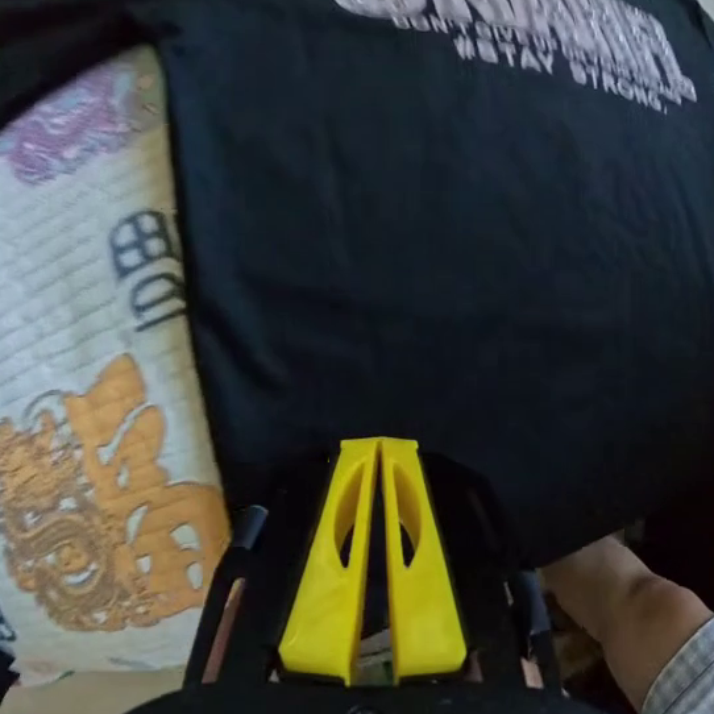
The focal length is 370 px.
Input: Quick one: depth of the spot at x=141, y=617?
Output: 19.3 centimetres
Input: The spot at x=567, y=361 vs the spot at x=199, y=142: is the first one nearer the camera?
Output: no
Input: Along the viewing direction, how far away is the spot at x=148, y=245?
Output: 19.4 centimetres
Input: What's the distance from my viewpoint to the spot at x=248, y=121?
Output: 19.2 centimetres
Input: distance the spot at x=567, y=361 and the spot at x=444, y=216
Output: 12.3 centimetres
